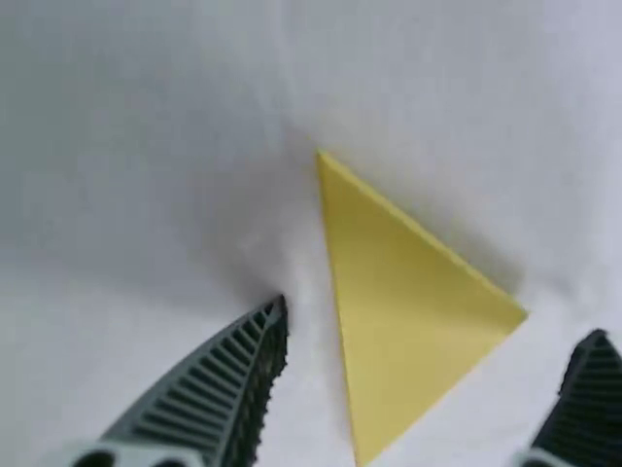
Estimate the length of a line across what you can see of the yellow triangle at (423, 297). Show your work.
Actual size ≈ 4.5 cm
Edge pixels: (337, 309), (499, 288)
Size in the image = sqrt((499 - 337)^2 + (309 - 288)^2) = 163 px
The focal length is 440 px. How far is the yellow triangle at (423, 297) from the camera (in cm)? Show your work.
Depth = focal length * actual size / size in the image = 440 * 4.5 / 163 = 12.1 cm
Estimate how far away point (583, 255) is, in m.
0.117
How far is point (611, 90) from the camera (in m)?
0.101
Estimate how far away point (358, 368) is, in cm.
12.8
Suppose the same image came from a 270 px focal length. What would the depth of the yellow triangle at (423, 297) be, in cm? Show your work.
Depth = focal length * actual size / size in the image = 270 * 4.5 / 163 = 7.5 cm
